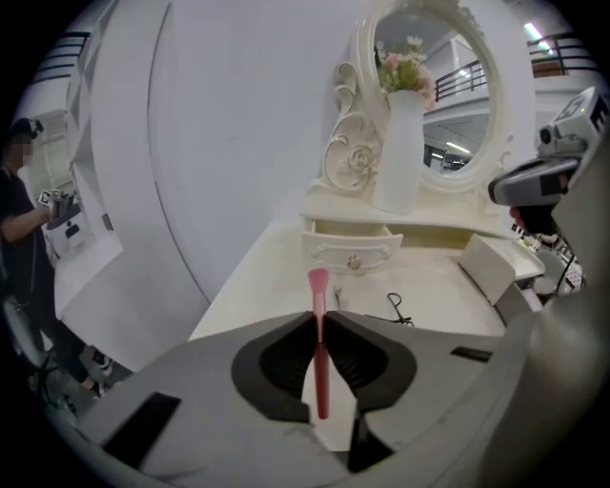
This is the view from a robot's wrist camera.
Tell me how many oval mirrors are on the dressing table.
There is one oval mirror.
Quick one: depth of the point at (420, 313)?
175 mm
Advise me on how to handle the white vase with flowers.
Gently, keeping it upright.
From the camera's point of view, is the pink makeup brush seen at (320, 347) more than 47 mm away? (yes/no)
yes
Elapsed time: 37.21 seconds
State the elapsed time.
37.21 seconds
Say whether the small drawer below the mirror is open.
Yes, the small drawer is open.
